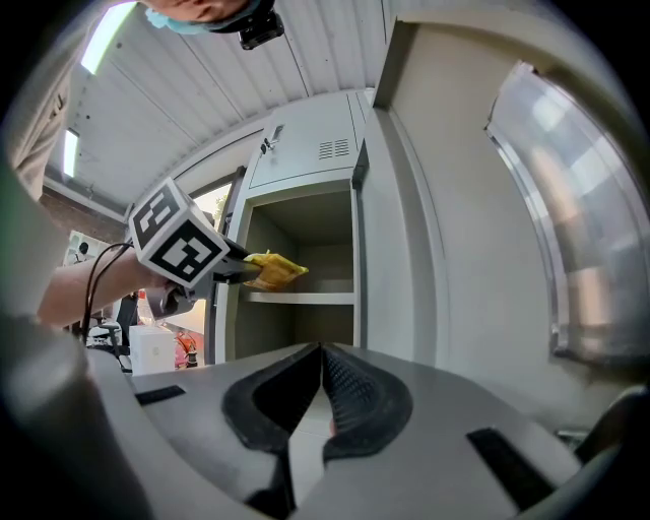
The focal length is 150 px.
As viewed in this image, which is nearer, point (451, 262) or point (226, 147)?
point (451, 262)

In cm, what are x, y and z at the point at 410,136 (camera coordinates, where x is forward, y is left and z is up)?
(9.5, -7.1, 10.5)

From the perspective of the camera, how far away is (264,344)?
0.36 meters

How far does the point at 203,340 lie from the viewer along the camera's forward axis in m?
1.13

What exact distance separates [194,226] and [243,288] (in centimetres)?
22.5

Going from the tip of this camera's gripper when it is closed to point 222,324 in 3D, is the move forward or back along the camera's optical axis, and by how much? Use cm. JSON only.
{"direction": "forward", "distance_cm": 14.4}

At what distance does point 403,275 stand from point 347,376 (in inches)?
2.74

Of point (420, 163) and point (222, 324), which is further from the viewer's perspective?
point (222, 324)

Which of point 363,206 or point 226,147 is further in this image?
point 226,147

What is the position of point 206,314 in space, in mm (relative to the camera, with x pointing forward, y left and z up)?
(1095, 1019, -441)

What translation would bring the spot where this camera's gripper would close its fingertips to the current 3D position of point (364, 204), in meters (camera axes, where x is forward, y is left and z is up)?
(0.128, -0.070, 0.148)

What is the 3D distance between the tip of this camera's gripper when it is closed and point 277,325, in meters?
0.40

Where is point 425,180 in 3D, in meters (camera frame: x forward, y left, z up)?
(0.088, -0.070, 0.058)

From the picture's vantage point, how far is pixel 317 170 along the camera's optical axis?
28.8 centimetres

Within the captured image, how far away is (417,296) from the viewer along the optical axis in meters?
0.08

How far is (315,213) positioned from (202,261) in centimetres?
31.4

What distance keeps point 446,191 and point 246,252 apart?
283 millimetres

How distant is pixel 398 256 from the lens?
0.331 ft

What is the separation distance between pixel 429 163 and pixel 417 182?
0.02 metres

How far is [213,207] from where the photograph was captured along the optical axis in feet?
5.06

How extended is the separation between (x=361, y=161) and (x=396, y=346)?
24.5cm

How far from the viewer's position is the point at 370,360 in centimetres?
7.4

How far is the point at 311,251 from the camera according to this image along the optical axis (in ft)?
2.27

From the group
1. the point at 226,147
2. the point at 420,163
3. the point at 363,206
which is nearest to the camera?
the point at 420,163

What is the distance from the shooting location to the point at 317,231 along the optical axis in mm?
520

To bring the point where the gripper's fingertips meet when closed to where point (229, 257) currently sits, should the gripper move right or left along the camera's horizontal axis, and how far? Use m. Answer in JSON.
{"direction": "left", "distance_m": 0.120}

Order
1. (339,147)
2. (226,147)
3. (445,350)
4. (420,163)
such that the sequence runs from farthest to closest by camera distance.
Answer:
(226,147) > (339,147) > (420,163) > (445,350)
